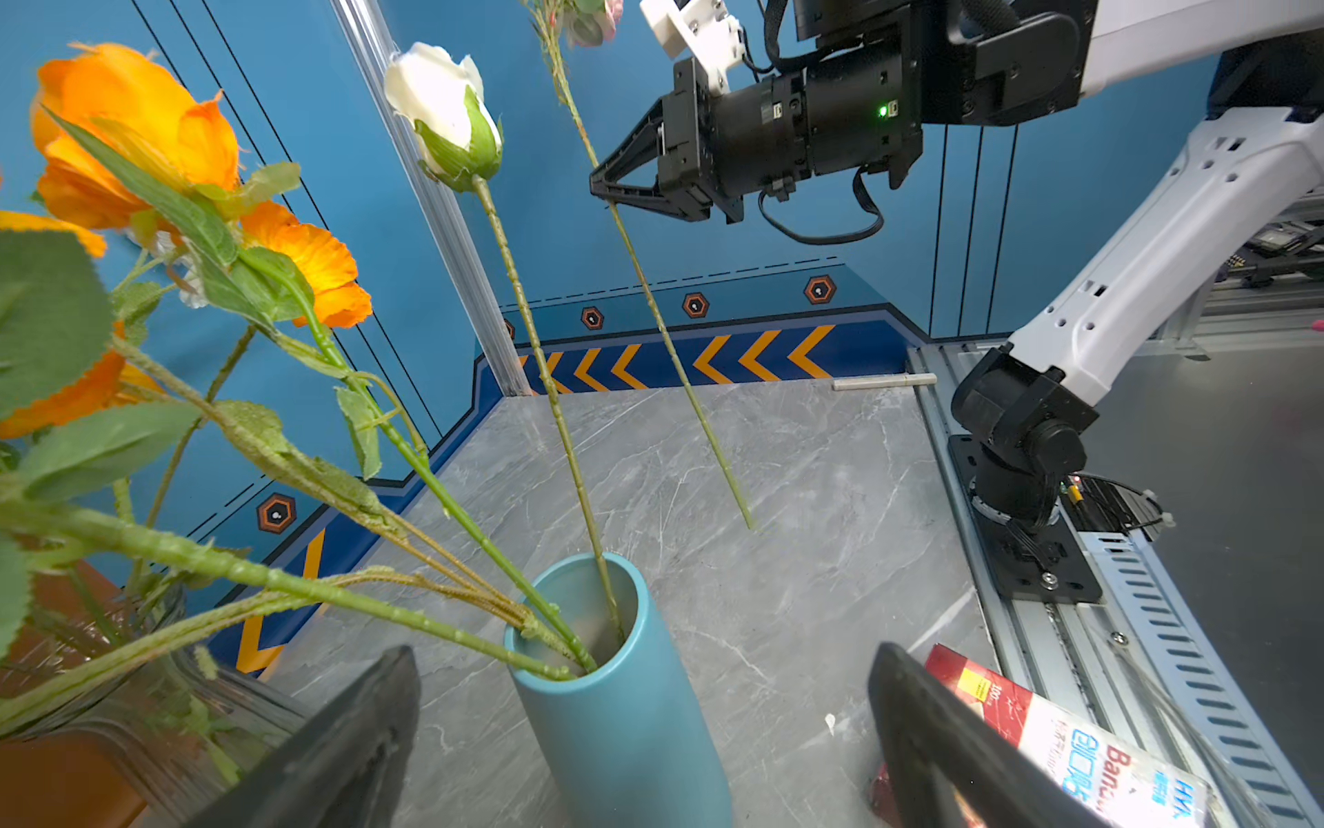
Prompt: From this photo, how wide is the white rose? In centimetres, please. A rough figure will do.
Response: approximately 4 centimeters

Prompt: Quick check: how far is the white rose seen at (443, 108) from the blue vase seen at (615, 702)? In centimetres, please. A rough figure will do.
Response: approximately 27 centimeters

Prompt: Camera distance of the white rose? In centimetres, please. A rough figure will do.
Response: approximately 23 centimeters

Prompt: Tell me the distance between the camera and the blue vase. In centimetres, please. A rough figure will do.
Response: approximately 20 centimeters

